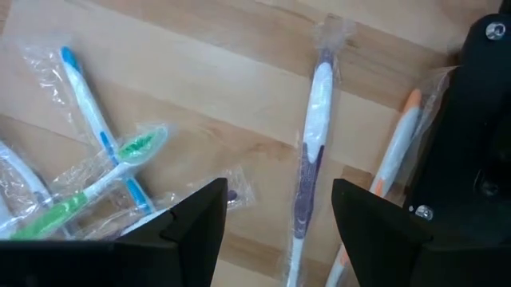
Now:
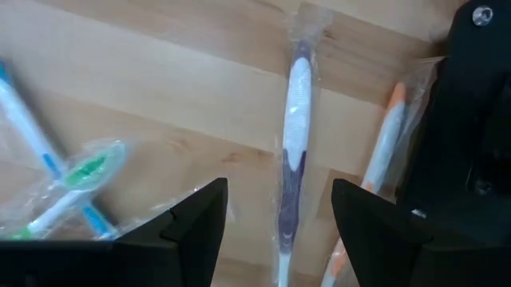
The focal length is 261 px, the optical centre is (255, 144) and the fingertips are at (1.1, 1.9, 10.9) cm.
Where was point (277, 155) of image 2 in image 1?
[297, 148]
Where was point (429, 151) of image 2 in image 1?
[438, 153]
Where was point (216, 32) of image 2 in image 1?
[251, 37]
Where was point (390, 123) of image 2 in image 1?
[403, 125]
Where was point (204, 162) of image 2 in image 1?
[232, 149]
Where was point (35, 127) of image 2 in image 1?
[96, 111]
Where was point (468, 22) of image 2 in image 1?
[481, 36]
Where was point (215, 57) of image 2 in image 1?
[249, 58]
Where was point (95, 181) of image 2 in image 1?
[142, 156]
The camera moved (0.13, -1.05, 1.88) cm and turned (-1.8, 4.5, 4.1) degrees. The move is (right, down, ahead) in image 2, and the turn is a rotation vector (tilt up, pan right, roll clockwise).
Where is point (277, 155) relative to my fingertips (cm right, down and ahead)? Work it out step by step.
Same point in image 1: (297, 148)
Lens distortion: small
Without the rotation = (297, 148) rotated by (1.8, -4.5, -4.1) degrees = (276, 138)
Shift in y = 138 - 155 = -17 px
Pixels from centre = 138 - 144 = -6 px
Depth = (focal length * move down - pixels from centre * move ahead) / shift = (261 * (-1.05) - (-6) * 1.88) / (-17) = (-274.05 - (-11.28)) / (-17) = -262.77 / (-17) = 15.5 cm
Right of the camera = (x - centre x) * depth / focal length = (277 - 255) * 15.5 / 261 = 1.3 cm
Down from the camera = (y - centre y) * depth / focal length = (155 - 144) * 15.5 / 261 = 0.7 cm
Offset = (right, down, depth) - fingertips = (1.3, 0.7, 15.5) - (1.1, 1.9, 10.9) = (0.2, -1.2, 4.6) cm
Between the fingers? no
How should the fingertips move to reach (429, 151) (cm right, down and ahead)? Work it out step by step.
Same point in image 1: (438, 153)
Lens distortion: small
Without the rotation = (438, 153) rotated by (1.8, -4.5, -4.1) degrees = (409, 133)
Shift in x = 409 - 429 = -20 px
Pixels from centre = 409 - 255 = 154 px
Depth = (focal length * move right - pixels from centre * move ahead) / shift = (261 * 0.13 - 154 * 1.88) / (-20) = (33.93 - 289.52) / (-20) = -255.59 / (-20) = 12.8 cm
Right of the camera = (x - centre x) * depth / focal length = (429 - 255) * 12.8 / 261 = 8.5 cm
Down from the camera = (y - centre y) * depth / focal length = (151 - 144) * 12.8 / 261 = 0.3 cm
Offset = (right, down, depth) - fingertips = (8.5, 0.3, 12.8) - (1.1, 1.9, 10.9) = (7.4, -1.6, 1.9) cm
Between the fingers? no
